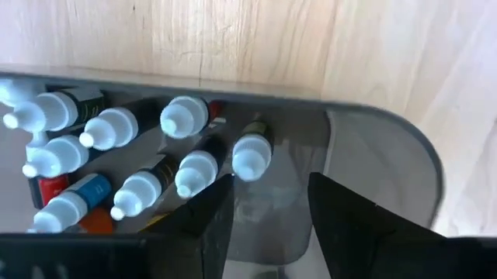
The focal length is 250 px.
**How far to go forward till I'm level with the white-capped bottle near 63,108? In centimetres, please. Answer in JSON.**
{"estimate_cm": 1.6}

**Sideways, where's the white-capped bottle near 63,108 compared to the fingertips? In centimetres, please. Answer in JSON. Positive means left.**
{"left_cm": 9.6}

